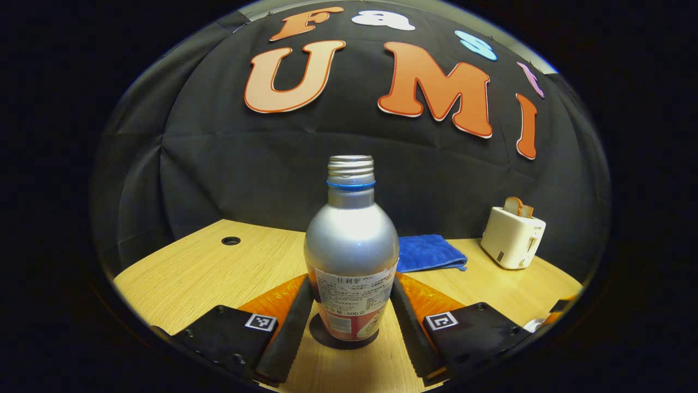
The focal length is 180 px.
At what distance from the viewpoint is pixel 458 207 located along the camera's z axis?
0.46 m

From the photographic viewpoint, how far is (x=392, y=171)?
40.9 cm

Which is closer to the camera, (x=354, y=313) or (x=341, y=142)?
(x=354, y=313)

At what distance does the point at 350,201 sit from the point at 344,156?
27 millimetres

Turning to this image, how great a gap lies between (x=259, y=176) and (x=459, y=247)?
0.62 m

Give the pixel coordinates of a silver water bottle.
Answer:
(351, 240)

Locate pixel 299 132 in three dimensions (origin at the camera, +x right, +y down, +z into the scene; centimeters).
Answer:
(-12.0, -18.5, 38.2)

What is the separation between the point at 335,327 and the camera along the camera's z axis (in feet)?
0.37

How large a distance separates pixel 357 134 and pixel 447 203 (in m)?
0.34

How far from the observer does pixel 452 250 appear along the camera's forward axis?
1.125 ft

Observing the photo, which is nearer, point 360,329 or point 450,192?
point 360,329

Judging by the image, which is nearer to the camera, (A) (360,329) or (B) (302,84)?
(A) (360,329)

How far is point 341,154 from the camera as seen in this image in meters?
0.40

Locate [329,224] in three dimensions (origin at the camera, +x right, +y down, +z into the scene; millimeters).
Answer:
(-11, 15, 93)

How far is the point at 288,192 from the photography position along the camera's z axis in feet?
1.42

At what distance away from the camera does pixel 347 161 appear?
0.09 m

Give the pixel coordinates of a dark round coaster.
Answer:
[326, 334]

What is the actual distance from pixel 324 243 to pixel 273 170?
0.39 m

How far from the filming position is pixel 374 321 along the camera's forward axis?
0.366 feet
